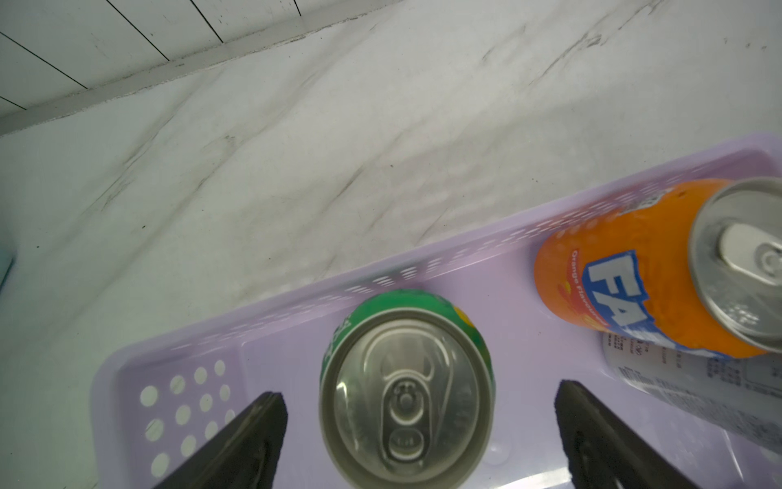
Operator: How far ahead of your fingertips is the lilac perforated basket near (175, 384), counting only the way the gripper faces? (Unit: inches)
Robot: About 1.3 inches
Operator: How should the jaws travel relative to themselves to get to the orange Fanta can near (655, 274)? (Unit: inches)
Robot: 3.5 inches to the right / 1.4 inches up / 0.8 inches forward
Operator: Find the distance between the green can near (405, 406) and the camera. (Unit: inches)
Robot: About 3.3 inches
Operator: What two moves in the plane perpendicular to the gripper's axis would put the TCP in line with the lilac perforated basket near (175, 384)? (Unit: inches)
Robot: 4.7 inches to the left / 1.4 inches down
